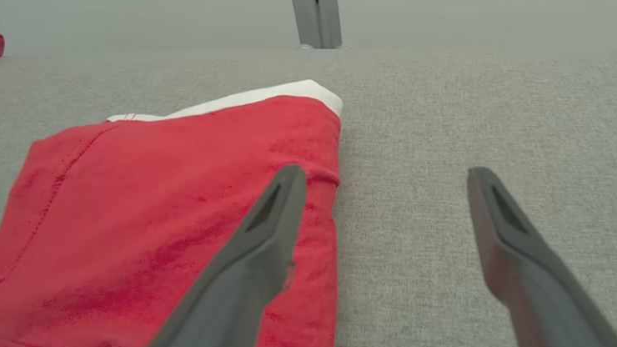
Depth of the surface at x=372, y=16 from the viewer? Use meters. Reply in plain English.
The surface at x=372, y=16 sits 0.663 meters from the camera.
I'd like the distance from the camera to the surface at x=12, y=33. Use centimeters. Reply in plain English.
From where the picture was taken, the surface at x=12, y=33 is about 84.5 centimeters away.
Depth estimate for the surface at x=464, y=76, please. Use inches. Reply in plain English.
Seen from the camera, the surface at x=464, y=76 lies at a depth of 13.1 inches.
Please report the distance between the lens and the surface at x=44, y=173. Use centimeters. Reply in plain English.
The surface at x=44, y=173 sits 22.0 centimeters from the camera.
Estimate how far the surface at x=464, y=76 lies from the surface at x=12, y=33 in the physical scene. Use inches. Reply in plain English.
The segment joining the surface at x=12, y=33 and the surface at x=464, y=76 has a length of 34.9 inches.
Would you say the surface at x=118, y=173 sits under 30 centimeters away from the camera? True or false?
true
